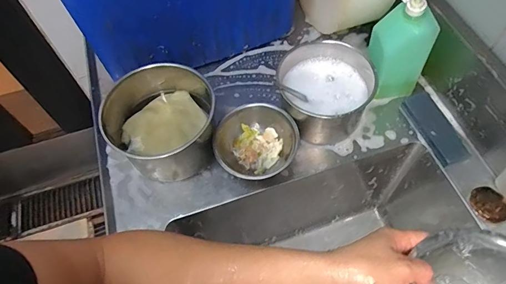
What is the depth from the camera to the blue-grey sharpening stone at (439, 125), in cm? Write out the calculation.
Edges: (410, 96), (459, 161)
Actual size across the view ≈ 15.5 cm
Size in the image = √((459 − 410)² + (161 − 96)²) = 81 px
Focal length ≈ 360 px
Distance = focal length × actual size ÷ size in the image = 360 × 15.5 ÷ 81 = 68.9 cm
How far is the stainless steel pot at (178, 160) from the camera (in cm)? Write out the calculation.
Edges: (162, 62), (162, 182)
Actual size across the view ≈ 22.4 cm
Size in the image = 182 − 62 = 120 px
Distance = focal length × actual size ÷ size in the image = 360 × 22.4 ÷ 120 = 67.2 cm
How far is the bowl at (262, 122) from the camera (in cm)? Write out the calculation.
Edges: (212, 142), (299, 141)
Actual size across the view ≈ 16.1 cm
Size in the image = √((299 − 212)² + (142 − 141)²) = 87 px
Distance = focal length × actual size ÷ size in the image = 360 × 16.1 ÷ 87 = 66.6 cm
